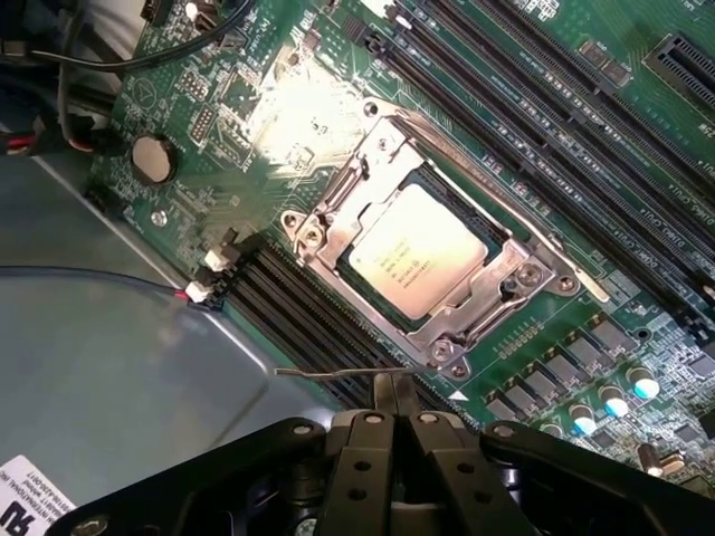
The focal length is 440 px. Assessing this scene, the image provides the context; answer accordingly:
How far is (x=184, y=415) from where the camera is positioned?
169 mm

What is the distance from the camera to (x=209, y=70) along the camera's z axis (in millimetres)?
175

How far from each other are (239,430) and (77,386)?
0.06 metres

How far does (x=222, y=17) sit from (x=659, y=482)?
18.8cm

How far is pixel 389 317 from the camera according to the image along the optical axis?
18.1 cm

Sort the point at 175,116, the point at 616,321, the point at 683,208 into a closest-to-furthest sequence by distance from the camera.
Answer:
the point at 683,208 < the point at 616,321 < the point at 175,116

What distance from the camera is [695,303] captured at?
0.14 metres

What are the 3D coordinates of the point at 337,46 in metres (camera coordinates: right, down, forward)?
(-0.007, -0.081, 0.156)

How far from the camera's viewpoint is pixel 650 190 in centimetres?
13.6

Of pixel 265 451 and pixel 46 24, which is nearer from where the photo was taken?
pixel 265 451

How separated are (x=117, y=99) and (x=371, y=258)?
135 mm

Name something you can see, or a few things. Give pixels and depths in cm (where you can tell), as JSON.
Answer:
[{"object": "thin wire lever", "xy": [323, 375]}, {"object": "cpu", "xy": [411, 264], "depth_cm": 16.6}, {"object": "motherboard", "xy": [280, 124], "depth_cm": 17.3}]

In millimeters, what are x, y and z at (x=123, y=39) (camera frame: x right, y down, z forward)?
(-107, -107, 199)

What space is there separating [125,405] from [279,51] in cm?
14.2

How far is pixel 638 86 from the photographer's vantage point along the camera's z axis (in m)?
0.13

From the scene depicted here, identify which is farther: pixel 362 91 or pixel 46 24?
pixel 46 24

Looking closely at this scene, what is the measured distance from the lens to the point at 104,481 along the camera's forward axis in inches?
5.39

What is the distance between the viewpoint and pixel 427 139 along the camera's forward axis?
5.75 inches
